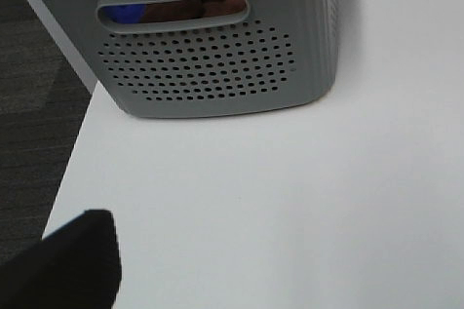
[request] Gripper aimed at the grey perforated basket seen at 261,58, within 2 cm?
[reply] no
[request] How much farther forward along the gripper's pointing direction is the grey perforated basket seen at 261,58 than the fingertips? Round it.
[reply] Roughly 0.31 m ahead of the tips.
